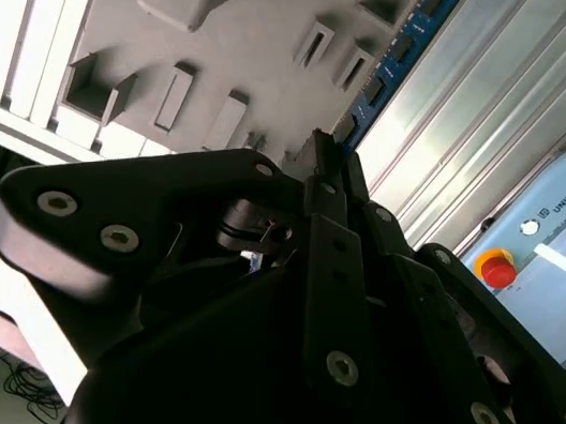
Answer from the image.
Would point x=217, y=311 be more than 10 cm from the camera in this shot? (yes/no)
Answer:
No
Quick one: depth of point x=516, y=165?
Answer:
~37.7 cm
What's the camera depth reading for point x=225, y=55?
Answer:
~32.8 cm
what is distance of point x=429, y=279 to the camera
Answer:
~10.1 cm
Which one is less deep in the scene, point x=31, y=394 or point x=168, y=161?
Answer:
Point x=168, y=161
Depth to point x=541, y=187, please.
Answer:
~35.3 cm
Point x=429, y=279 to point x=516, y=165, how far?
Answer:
~33.4 cm
